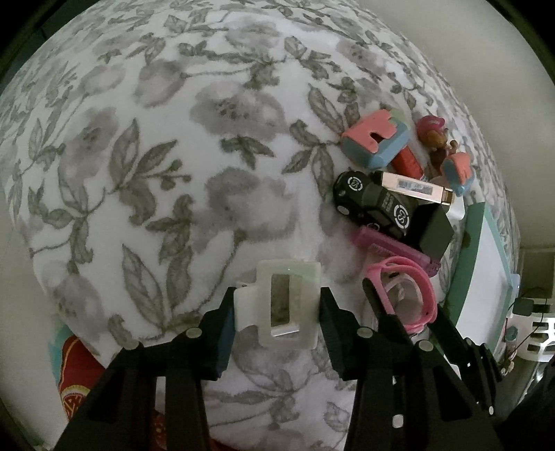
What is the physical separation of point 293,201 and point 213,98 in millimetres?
104

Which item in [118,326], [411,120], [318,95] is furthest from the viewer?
[411,120]

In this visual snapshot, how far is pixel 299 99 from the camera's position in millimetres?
153

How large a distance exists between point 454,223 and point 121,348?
1.188 ft

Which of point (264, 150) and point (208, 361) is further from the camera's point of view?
point (264, 150)

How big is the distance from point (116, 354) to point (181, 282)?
82 millimetres

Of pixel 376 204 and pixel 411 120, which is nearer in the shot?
pixel 376 204

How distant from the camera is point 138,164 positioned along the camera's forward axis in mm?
120

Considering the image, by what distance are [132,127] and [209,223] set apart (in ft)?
0.331

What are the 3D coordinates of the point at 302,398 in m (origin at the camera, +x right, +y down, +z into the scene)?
(0.021, 0.131, 0.138)

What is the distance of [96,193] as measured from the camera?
4.33 inches

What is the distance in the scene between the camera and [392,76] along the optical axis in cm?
19.0

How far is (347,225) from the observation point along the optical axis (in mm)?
155

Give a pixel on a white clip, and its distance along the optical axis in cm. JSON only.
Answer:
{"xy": [282, 301], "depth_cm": 12.3}

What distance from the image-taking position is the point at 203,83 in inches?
5.24

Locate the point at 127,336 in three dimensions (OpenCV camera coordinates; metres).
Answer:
(-0.103, 0.068, 0.109)

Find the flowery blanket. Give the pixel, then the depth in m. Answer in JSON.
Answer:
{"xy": [138, 155], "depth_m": 0.120}

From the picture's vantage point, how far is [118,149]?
11.5 cm

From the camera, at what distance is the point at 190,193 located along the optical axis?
5.06 inches
